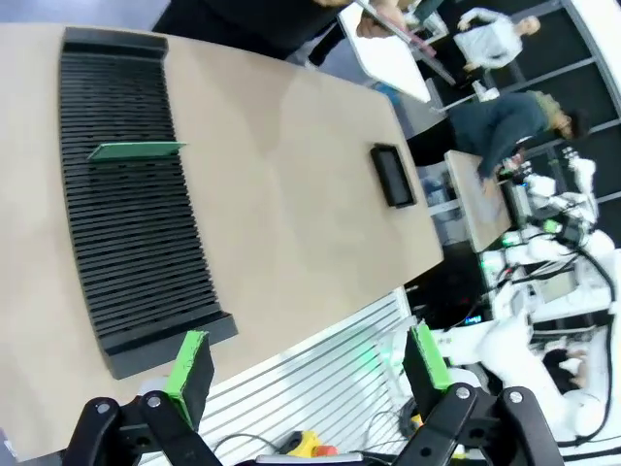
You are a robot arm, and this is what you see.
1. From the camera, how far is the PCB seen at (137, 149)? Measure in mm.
The camera is 407 millimetres from the PCB seen at (137, 149).
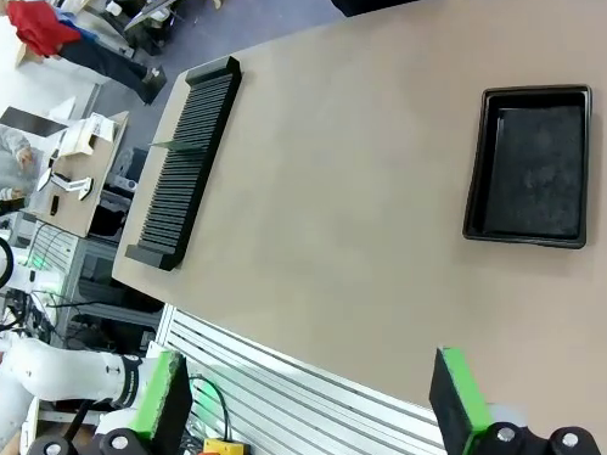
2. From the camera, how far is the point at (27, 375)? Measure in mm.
The camera is 707 millimetres from the point at (27, 375).
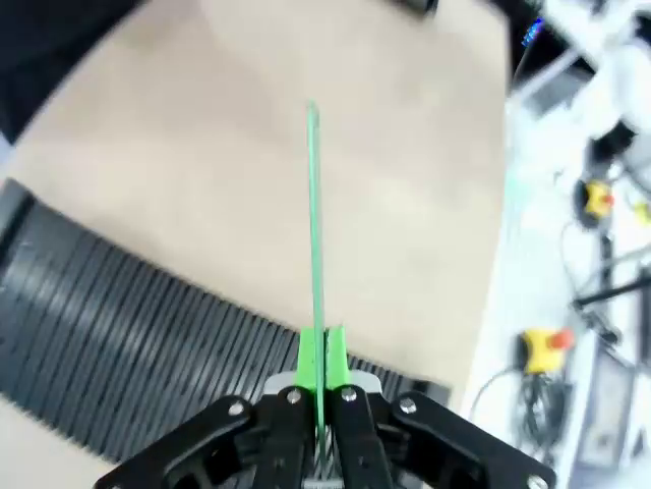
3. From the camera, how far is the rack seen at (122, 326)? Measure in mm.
The camera is 277 millimetres from the rack seen at (122, 326).
